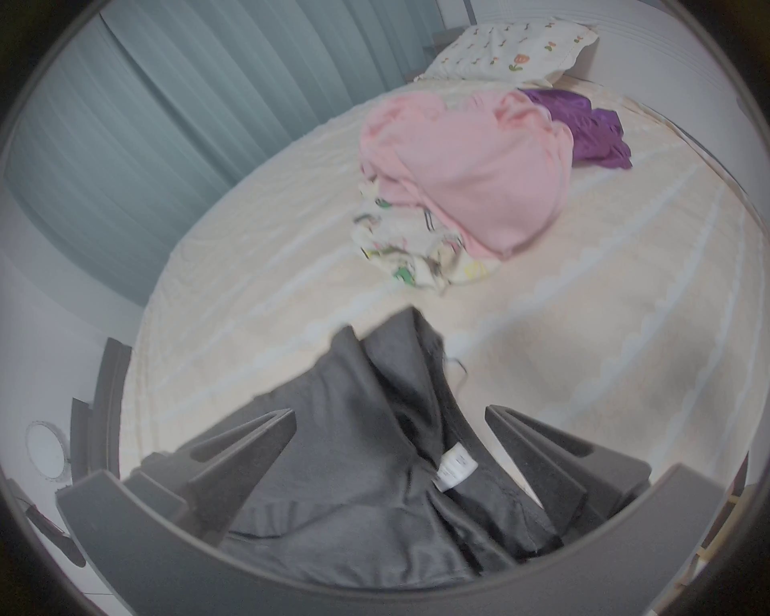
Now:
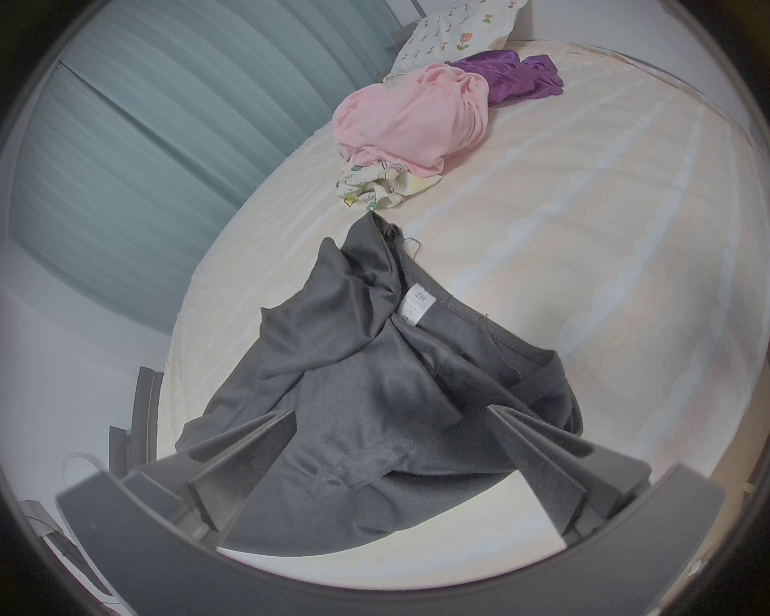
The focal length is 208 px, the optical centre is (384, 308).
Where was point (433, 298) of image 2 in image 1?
[475, 464]
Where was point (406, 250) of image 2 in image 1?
[447, 377]
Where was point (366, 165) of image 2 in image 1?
[399, 205]
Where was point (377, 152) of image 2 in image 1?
[420, 197]
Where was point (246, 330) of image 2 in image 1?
[221, 379]
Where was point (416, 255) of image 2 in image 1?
[460, 388]
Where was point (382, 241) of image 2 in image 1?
[424, 369]
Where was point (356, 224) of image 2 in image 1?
[390, 322]
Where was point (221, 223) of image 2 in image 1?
[211, 199]
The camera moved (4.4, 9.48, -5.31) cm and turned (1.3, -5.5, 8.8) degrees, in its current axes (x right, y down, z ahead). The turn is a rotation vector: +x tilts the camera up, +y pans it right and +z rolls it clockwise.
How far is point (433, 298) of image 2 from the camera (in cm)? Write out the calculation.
Match in image 1: (475, 464)
Lens distortion: too large to triangulate
Estimated depth ≈ 15.1 cm
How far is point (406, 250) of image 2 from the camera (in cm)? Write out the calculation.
Match in image 1: (447, 377)
Lens distortion: small
Without the rotation = (447, 377) rotated by (-1.3, 5.5, -8.8) degrees = (481, 372)
Shift in y = 372 - 250 = 122 px
Pixels from centre = 372 - 308 = 64 px
Depth = (focal length × move down - pixels from centre × move ahead) / shift = (208 × 9.48 - 64 × (-5.31)) / 122 = (1971.84 - (-339.84)) / 122 = 2311.68 / 122 = 18.9 cm
